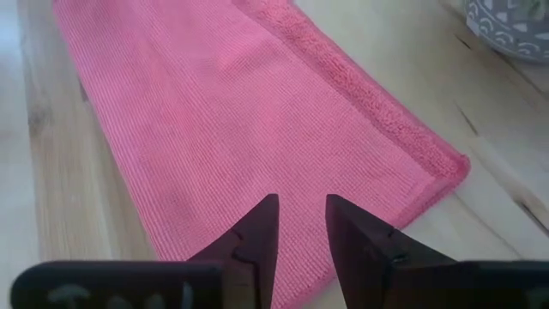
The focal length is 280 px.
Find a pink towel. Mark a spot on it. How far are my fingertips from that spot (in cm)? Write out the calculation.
Where the fingertips would meet: pixel (303, 203), depth ≈ 10.9 cm
Pink towel: pixel (244, 115), depth ≈ 17.9 cm
Forward = object depth - fingertip depth = 17.9 - 10.9 = 7.0 cm
Right of the fingertips ≈ -3.0 cm
Down from the fingertips ≈ -4.5 cm
Distance = √(forward² + right² + down²) = √(7.0² + (-3.0)² + (-4.5)²) = 8.8 cm
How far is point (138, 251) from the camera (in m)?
0.157
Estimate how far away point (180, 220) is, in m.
0.161
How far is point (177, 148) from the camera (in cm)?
17.8
